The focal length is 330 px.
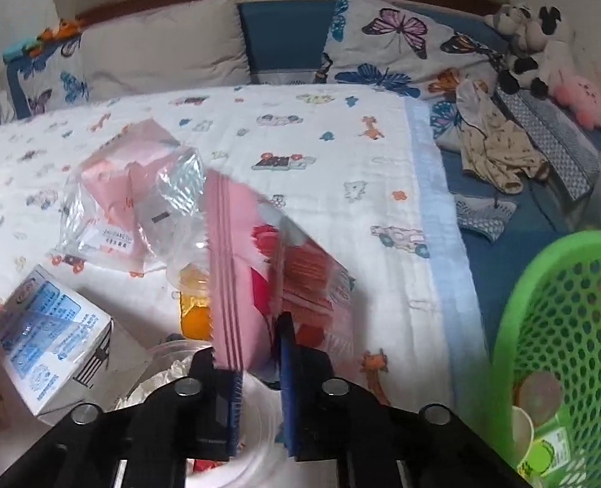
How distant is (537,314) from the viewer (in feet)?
0.786

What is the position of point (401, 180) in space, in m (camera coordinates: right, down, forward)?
(0.093, -0.057, 0.293)

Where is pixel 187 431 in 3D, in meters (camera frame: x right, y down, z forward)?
(-0.025, 0.044, 0.066)

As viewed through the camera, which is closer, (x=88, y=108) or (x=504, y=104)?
(x=88, y=108)

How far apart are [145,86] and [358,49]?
690 millimetres

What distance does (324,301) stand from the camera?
0.152 meters

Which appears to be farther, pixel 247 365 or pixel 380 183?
pixel 380 183

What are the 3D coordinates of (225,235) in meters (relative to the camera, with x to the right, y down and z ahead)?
(-0.025, -0.003, 0.111)

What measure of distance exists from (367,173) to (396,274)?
0.376ft

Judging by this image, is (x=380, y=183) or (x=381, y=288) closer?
(x=381, y=288)

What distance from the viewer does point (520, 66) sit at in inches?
32.90

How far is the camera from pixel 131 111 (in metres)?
0.413

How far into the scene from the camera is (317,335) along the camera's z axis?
14.2 centimetres

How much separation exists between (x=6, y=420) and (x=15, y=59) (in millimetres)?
1707

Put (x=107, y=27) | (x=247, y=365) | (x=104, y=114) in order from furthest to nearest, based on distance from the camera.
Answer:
(x=107, y=27), (x=104, y=114), (x=247, y=365)

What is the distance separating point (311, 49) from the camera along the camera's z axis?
0.985 metres

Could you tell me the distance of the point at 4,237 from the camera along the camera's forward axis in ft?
0.816

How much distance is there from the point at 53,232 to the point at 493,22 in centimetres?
136.8

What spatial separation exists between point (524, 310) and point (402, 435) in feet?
0.498

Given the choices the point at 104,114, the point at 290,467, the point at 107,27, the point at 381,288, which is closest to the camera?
the point at 290,467

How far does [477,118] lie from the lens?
0.820 metres

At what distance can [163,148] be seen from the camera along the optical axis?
24.0 cm

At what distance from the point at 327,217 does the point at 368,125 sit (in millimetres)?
162
